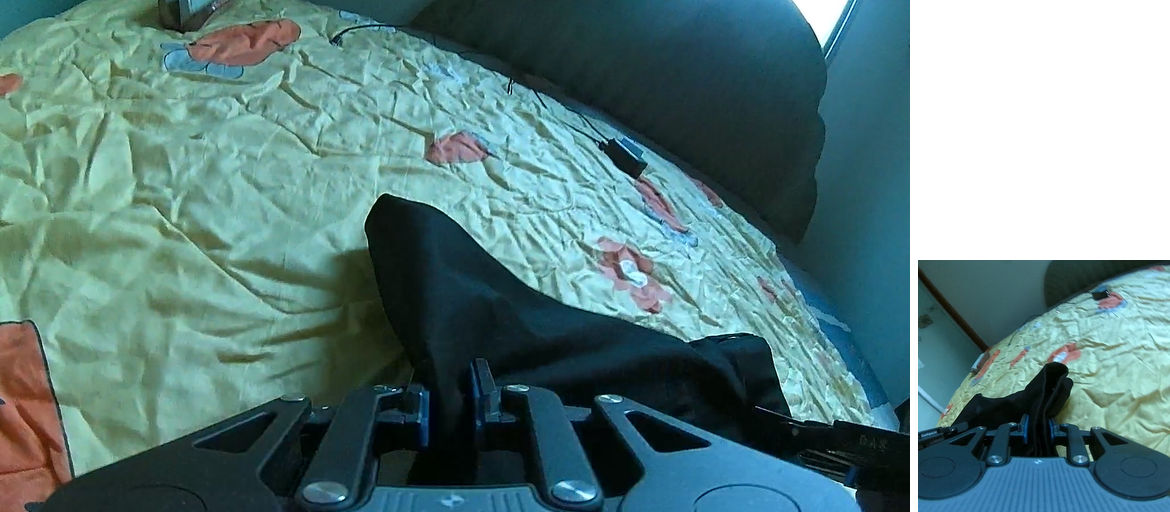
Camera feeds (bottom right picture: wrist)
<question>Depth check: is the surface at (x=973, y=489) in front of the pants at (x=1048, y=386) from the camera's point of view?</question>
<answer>yes</answer>
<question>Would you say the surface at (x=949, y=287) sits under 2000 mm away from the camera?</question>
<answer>yes</answer>
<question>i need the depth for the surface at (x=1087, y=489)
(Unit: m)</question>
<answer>about 0.039 m</answer>
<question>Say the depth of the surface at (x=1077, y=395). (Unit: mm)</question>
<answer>about 210 mm</answer>
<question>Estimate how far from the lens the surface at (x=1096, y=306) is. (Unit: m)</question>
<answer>about 0.394 m</answer>
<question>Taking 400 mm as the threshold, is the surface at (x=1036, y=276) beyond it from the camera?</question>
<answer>yes</answer>
